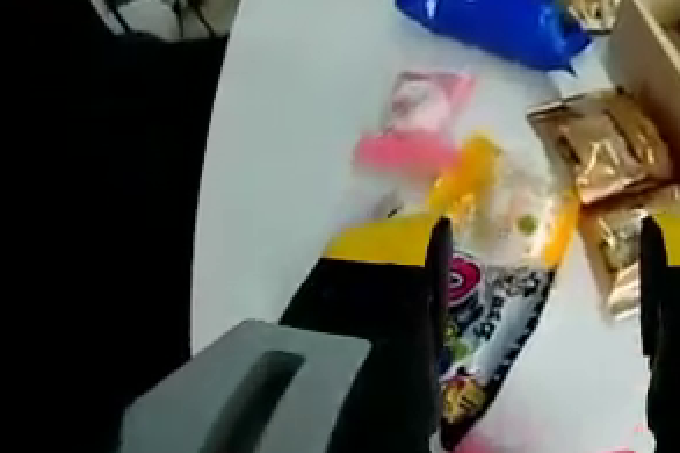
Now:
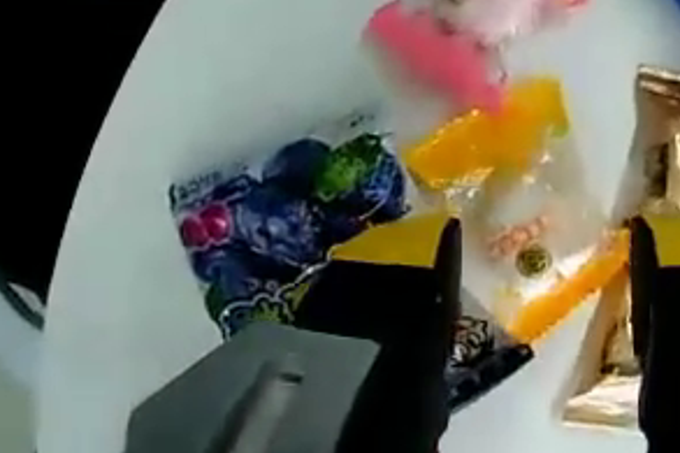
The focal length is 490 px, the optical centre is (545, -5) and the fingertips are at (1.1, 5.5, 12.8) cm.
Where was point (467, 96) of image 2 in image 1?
[438, 162]
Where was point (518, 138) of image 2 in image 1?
[478, 169]
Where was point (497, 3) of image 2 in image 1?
[427, 104]
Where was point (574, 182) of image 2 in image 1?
[522, 174]
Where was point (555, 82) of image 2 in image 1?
[481, 134]
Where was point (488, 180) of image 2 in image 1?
[476, 195]
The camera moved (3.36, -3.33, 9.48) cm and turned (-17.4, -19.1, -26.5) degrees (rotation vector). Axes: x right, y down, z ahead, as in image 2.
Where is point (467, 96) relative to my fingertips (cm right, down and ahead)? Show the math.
Match in image 1: (438, 162)
Lens distortion: small
Without the rotation = (438, 162) rotated by (17.4, 19.1, 26.5) degrees = (574, -15)
Parallax in y = -15 - 96 = -111 px
Pixels from centre = -15 - (-5) = -10 px
Depth = (focal length * move down - pixels from centre * move ahead) / parallax = (490 * (-3.33) - (-10) * 9.48) / (-111) = (-1631.7 - (-94.8)) / (-111) = -1536.9 / (-111) = 13.8 cm
Right of the camera = (x - centre x) * depth / focal length = (467 - 545) * 13.8 / 490 = -2.2 cm
Down from the camera = (y - centre y) * depth / focal length = (96 - (-5)) * 13.8 / 490 = 2.8 cm
From the fingertips = (right, down, depth) - fingertips = (-2.2, 2.8, 13.8) - (1.1, 5.5, 12.8) = (-3.3, -2.7, 1.0) cm
Between the fingers? no
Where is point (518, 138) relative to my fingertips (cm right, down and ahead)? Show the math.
Match in image 1: (478, 169)
Lens distortion: small
Without the rotation = (478, 169) rotated by (17.4, 19.1, 26.5) degrees = (604, 8)
Parallax in y = 8 - 138 = -130 px
Pixels from centre = 8 - (-5) = 13 px
Depth = (focal length * move down - pixels from centre * move ahead) / parallax = (490 * (-3.33) - 13 * 9.48) / (-130) = (-1631.7 - 123.24) / (-130) = -1754.94 / (-130) = 13.5 cm
Right of the camera ~ -0.8 cm
Down from the camera ~ 4.1 cm
From the fingertips = (right, down, depth) - fingertips = (-0.8, 4.1, 13.5) - (1.1, 5.5, 12.8) = (-1.9, -1.4, 0.7) cm
Between the fingers? maybe
